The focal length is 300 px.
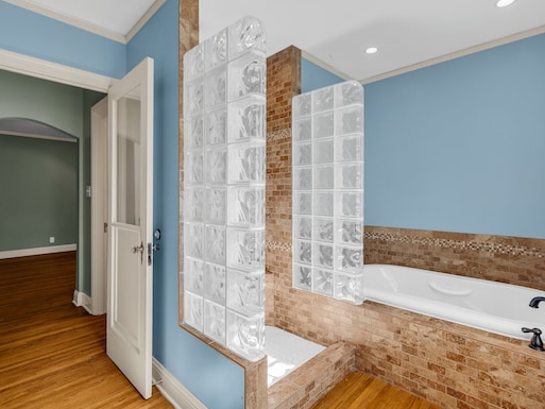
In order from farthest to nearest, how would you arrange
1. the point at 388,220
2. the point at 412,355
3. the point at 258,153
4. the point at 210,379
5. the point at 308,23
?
the point at 388,220 → the point at 308,23 → the point at 412,355 → the point at 210,379 → the point at 258,153

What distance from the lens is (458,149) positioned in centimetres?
287

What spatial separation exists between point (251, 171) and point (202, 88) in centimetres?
62

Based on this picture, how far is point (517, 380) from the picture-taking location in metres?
1.50

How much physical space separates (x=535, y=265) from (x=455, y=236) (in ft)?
2.09

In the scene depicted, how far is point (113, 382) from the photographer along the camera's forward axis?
206cm

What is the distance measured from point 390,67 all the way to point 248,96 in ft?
8.33

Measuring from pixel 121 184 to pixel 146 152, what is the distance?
0.53 m

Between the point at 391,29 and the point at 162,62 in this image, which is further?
the point at 391,29

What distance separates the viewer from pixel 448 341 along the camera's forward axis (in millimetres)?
1733

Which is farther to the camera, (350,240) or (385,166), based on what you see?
(385,166)

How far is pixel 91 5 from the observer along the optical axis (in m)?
2.09

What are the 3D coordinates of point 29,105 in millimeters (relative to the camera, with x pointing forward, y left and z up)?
(2929, 2288, 929)

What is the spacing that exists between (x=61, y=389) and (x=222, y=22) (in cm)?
285

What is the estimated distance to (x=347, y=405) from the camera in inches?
71.0

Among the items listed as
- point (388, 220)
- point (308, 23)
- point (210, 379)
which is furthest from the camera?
point (388, 220)

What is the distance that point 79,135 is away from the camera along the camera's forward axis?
334cm

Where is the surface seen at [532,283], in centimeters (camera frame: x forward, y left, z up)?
(237, -214, -65)

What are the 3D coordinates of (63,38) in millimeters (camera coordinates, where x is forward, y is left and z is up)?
(2195, 1473, 1169)

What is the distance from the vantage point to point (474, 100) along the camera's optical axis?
2765 mm

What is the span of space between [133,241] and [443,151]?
2.93 meters

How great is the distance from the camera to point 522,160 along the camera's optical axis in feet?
8.20
